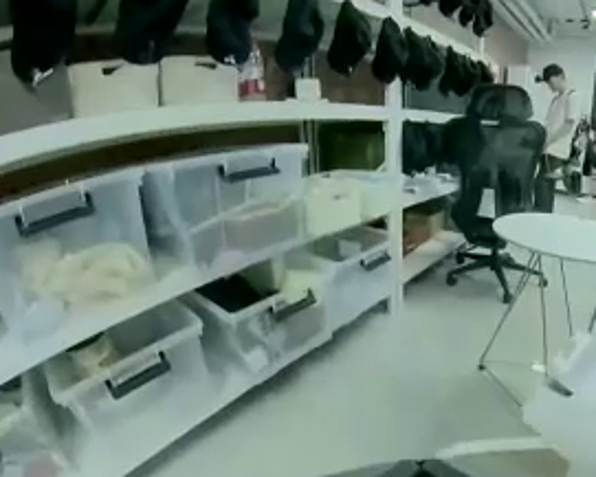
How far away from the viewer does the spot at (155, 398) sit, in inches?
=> 36.0in
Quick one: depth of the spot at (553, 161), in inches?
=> 100.8in
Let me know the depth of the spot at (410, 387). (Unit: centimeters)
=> 116.0cm
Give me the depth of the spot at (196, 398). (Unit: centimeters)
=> 101.2cm
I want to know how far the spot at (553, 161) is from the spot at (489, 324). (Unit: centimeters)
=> 219.6cm
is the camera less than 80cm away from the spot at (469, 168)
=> No
